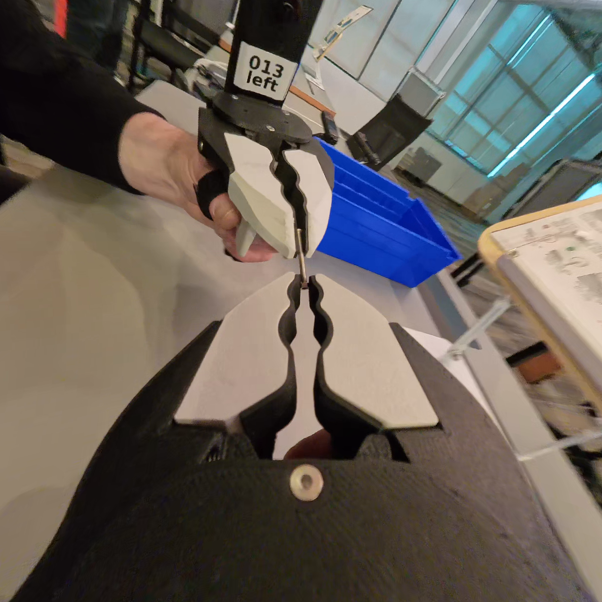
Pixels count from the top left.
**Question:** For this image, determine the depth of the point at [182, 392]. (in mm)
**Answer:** 72 millimeters

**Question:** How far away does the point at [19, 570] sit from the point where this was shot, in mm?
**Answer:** 134 millimeters

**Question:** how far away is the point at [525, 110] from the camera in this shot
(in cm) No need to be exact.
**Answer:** 462 centimeters

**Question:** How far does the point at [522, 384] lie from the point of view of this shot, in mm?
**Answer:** 2220 millimeters

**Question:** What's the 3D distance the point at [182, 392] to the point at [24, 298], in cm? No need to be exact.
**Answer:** 22 centimeters

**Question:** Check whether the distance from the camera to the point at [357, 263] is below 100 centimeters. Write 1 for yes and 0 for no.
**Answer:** 1

